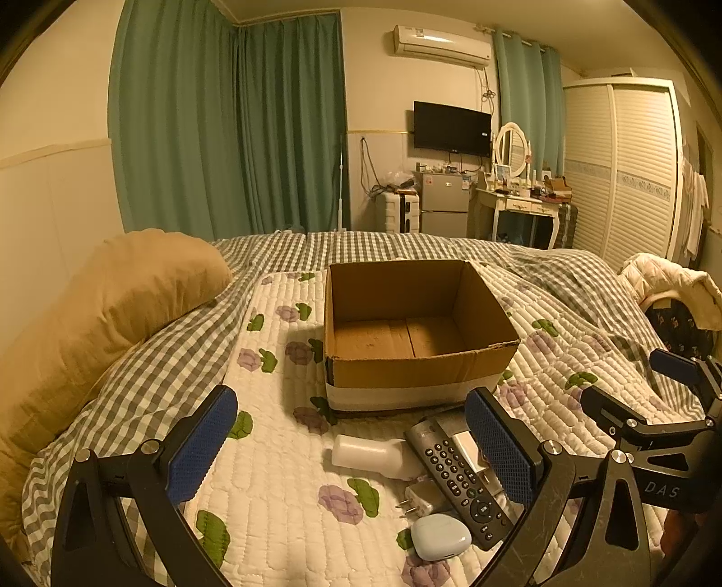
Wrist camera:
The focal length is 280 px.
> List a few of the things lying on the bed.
Cardboard box, remote control, white bottle, pale rounded case, pillow
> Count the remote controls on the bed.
One
> Looking at this photo, is the surface at column 394, row 180 or the white bottle at pixel column 372, row 455 farther from where the picture was taken?
surface at column 394, row 180
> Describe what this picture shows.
A bedroom seen over a bed, with gripper jaws in the foreground near an open box and a few small items, and curtains, a TV and a wardrobe behind.
> Give me the depth of the floral quilt at pixel column 280, row 497. (Unit: cm) Roughly is fine. Number only.
18
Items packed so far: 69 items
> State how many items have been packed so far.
69 items
